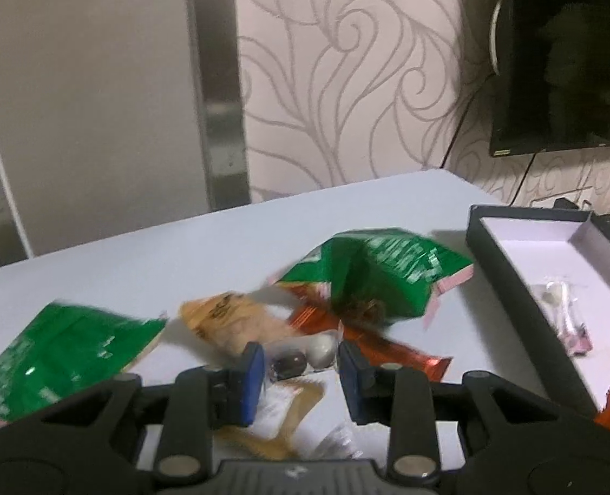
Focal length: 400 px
A straight line from the surface at 110,335 to the surface at 129,106 would be 0.328 metres long.
Looking through the camera, the surface at 149,3 is about 0.385 metres away.
The camera is separated from the surface at 110,335 by 0.224 metres.
Checking the surface at 93,195 against the surface at 287,285, the farther from the camera turns out to be the surface at 93,195.
The picture puts the surface at 149,120 at a depth of 0.458 metres.
Weighing the surface at 517,428 against the surface at 129,106 for camera distance, the nearer is the surface at 517,428.
A string stretched from the surface at 149,3 to the surface at 93,195 would measure 0.254 metres.
The direct distance between the surface at 287,285 and the surface at 517,428 works out to 0.244 metres.
